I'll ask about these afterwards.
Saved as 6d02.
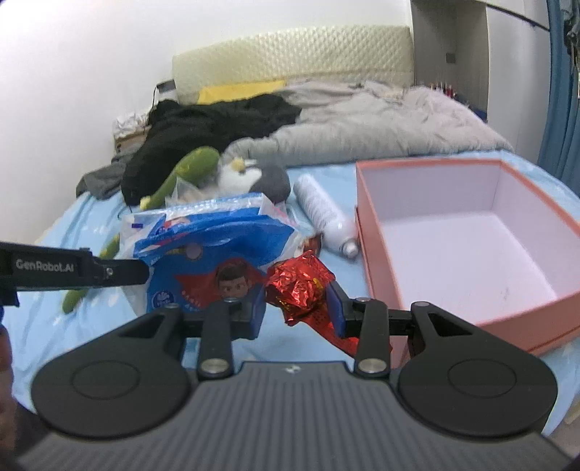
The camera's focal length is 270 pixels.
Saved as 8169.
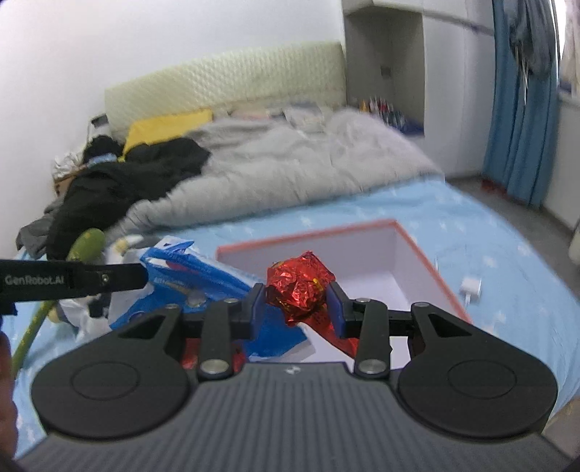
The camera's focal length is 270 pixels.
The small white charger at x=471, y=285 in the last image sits 16 inches from the camera.
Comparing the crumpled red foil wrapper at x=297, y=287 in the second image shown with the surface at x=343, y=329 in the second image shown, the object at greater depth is the crumpled red foil wrapper at x=297, y=287 in the second image shown.
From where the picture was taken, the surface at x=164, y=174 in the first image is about 27 inches away.
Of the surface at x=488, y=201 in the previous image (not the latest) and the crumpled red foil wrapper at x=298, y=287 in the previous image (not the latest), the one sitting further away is the surface at x=488, y=201 in the previous image (not the latest).
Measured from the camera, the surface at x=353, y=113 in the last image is 49 inches away.
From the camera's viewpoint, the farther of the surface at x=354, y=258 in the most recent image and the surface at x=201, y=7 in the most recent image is the surface at x=201, y=7 in the most recent image.
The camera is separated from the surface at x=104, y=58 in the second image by 54 inches.
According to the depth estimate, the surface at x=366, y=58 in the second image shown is 67 inches from the camera.
